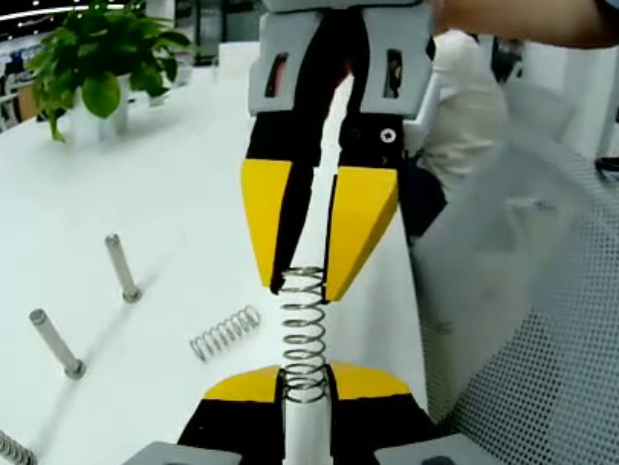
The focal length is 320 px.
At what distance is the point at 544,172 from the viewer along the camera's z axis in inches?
7.73

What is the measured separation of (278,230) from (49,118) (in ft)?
2.204

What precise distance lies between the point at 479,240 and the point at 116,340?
0.955ft

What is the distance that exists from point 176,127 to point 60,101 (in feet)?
0.867

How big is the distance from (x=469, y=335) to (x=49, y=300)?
34.5cm

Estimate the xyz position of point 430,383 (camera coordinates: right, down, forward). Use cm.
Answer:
(9.0, 11.2, 21.0)

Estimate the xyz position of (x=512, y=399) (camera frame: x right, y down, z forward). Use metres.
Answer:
(0.134, 0.112, 0.162)

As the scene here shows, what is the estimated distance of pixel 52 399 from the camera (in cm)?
14.4

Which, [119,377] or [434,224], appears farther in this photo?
[434,224]

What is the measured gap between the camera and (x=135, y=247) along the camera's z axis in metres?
0.288

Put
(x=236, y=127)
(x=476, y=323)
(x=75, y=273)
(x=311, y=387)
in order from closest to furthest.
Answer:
(x=311, y=387) → (x=476, y=323) → (x=75, y=273) → (x=236, y=127)

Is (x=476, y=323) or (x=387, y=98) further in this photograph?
(x=476, y=323)

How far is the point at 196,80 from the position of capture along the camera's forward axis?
47.03 inches

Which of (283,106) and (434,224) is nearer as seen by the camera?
(283,106)

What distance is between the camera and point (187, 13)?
4697mm

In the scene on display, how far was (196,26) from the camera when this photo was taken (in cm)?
482.0

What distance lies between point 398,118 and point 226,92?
3.247ft

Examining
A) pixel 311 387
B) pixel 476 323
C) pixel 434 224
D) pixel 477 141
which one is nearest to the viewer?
pixel 311 387

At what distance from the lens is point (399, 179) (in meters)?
0.108

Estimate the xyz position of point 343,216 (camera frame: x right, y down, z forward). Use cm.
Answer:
(1.1, -0.5, 10.8)

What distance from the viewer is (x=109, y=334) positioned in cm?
20.1

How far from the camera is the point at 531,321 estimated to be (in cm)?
17.8

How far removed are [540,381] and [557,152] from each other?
0.164 metres
